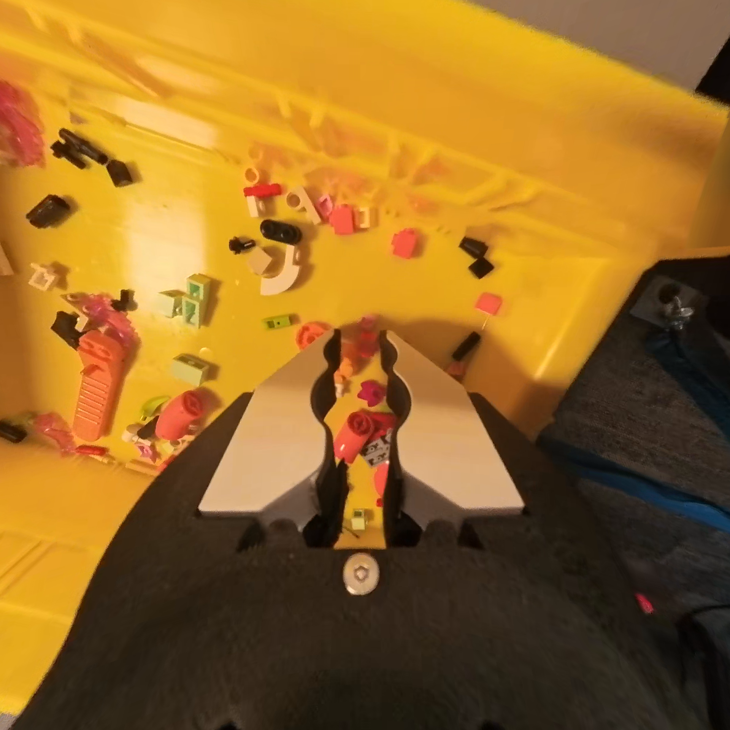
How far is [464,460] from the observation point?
74 mm

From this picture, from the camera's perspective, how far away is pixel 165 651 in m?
0.042

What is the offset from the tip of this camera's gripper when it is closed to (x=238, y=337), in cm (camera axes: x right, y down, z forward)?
(-6.5, 0.1, 0.4)

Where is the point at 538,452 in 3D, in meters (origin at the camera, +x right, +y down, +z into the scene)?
(0.043, 0.022, 0.076)

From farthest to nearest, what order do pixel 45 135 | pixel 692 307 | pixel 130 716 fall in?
pixel 692 307 > pixel 45 135 > pixel 130 716

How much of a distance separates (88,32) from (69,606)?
0.649 ft

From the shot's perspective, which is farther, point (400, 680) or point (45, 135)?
point (45, 135)

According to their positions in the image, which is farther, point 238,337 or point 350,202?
point 238,337

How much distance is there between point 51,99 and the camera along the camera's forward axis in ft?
0.386

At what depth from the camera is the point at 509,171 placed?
59 millimetres

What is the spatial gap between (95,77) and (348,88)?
0.250 ft

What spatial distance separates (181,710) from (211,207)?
6.05 inches

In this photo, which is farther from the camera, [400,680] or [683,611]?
[683,611]

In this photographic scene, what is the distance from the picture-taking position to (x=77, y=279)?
0.486 ft

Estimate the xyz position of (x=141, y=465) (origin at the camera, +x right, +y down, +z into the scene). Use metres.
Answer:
(-0.138, 0.062, 0.189)

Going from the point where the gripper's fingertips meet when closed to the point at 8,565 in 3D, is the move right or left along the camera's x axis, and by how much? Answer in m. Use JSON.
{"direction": "left", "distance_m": 0.160}

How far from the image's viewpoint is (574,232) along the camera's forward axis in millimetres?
81

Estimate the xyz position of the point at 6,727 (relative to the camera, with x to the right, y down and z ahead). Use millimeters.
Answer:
(-339, 343, 290)

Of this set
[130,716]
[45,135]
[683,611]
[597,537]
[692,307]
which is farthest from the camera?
[683,611]

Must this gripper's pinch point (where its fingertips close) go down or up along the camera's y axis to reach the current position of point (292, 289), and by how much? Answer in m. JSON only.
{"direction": "up", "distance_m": 0.021}

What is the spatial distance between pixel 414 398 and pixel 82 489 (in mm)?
202

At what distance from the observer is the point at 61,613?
130 millimetres

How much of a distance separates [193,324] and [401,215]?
0.110 metres

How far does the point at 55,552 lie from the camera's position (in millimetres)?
147

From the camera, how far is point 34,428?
0.586 ft

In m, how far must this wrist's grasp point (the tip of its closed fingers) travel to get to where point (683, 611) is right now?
1.951

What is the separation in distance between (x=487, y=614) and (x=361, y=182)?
11.1 cm
